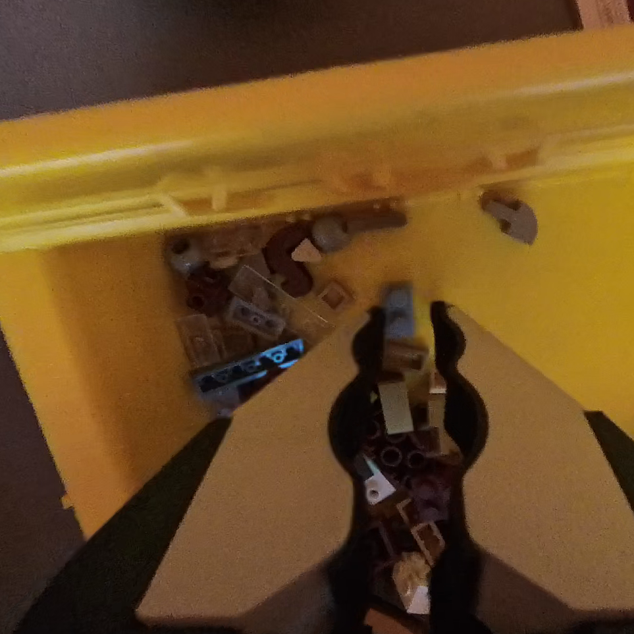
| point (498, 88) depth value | 4.9 centimetres. |
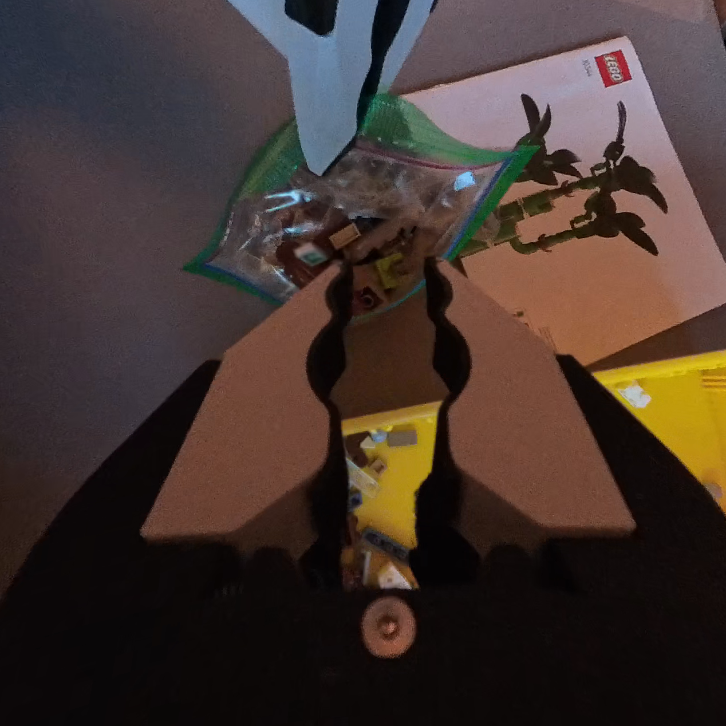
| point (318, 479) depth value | 7.4 centimetres. |
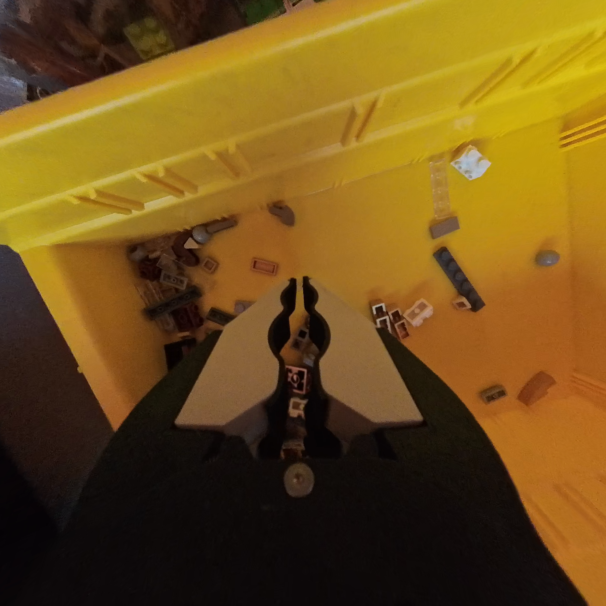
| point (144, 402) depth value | 6.9 centimetres. |
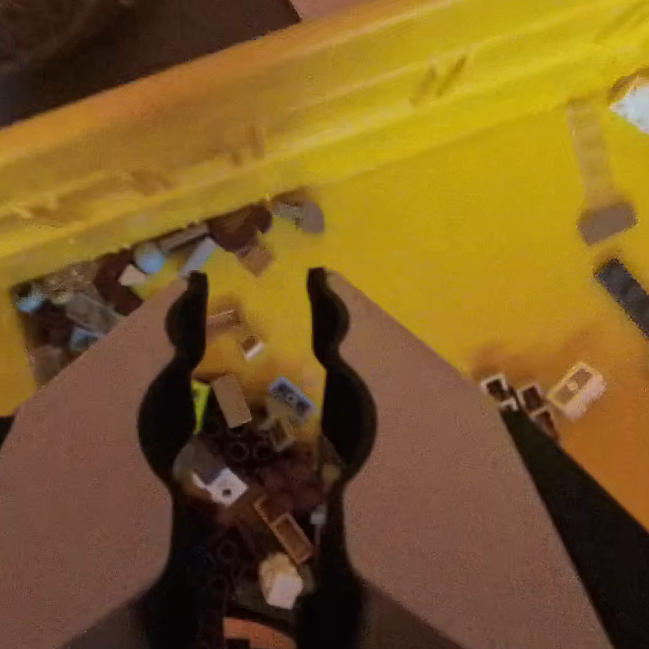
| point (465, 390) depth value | 10.2 centimetres. |
